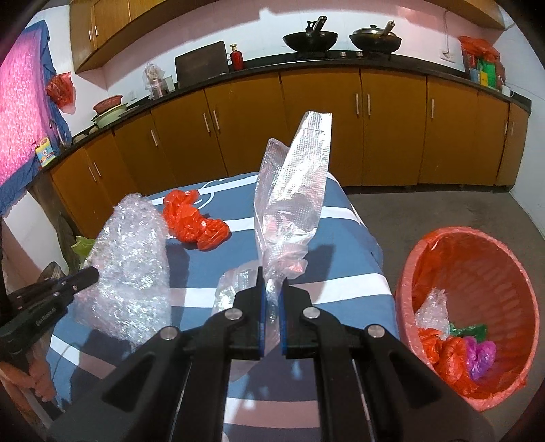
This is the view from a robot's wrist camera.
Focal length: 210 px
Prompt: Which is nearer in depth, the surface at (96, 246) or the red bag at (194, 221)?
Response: surface at (96, 246)

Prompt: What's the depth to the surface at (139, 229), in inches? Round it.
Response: 8

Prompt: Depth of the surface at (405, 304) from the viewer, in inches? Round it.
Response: 7

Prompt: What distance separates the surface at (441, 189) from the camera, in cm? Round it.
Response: 104

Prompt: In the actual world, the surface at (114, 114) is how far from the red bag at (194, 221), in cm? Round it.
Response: 174

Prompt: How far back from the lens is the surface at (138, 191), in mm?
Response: 1328

